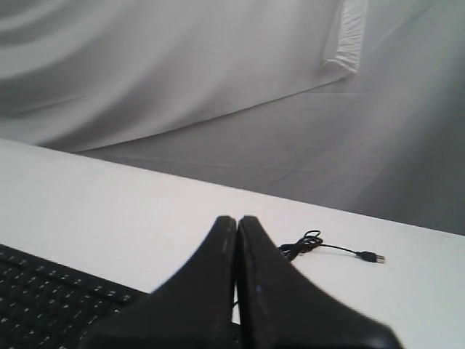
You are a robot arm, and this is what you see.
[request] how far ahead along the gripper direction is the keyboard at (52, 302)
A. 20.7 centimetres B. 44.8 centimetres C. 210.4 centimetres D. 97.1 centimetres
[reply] A
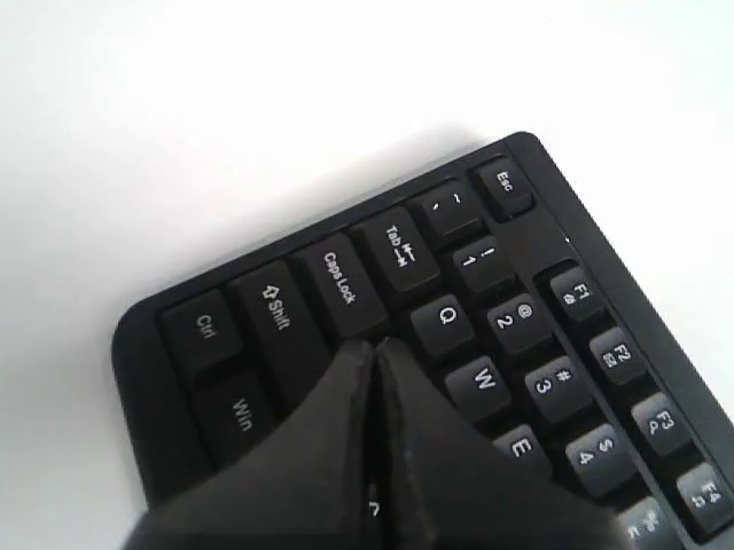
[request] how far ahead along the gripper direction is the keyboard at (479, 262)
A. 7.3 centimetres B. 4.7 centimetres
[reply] B
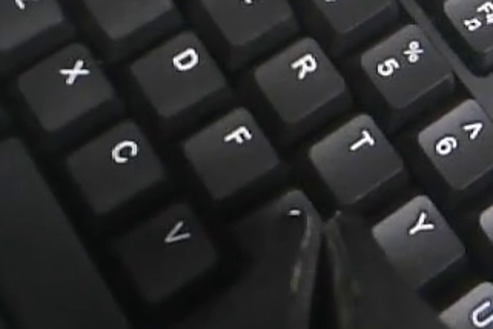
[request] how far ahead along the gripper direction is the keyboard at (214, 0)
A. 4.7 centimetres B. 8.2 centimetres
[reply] A
